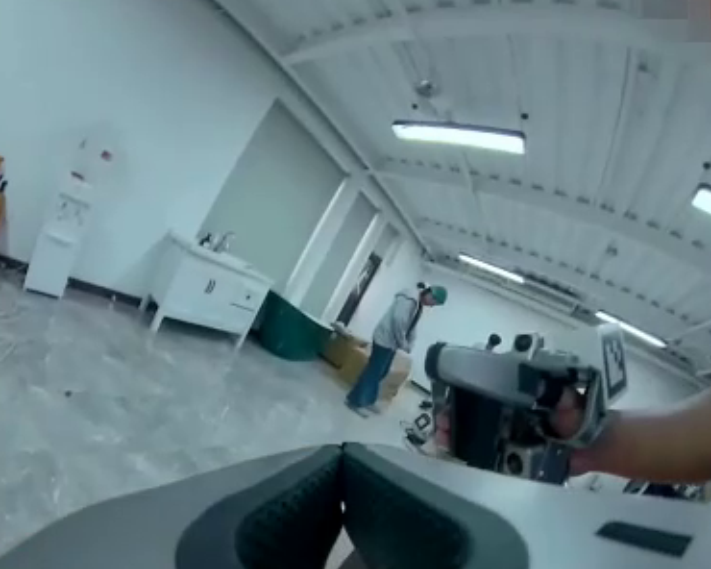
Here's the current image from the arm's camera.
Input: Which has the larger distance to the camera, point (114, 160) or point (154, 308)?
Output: That would be point (154, 308).
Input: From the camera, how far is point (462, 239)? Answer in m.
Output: About 4.61 metres from the camera.
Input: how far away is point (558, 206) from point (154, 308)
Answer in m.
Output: I get 4.03 metres.
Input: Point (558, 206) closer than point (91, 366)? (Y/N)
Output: N
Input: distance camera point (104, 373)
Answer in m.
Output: It's roughly 1.23 metres from the lens.
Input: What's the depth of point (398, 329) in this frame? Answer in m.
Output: 2.69 metres.
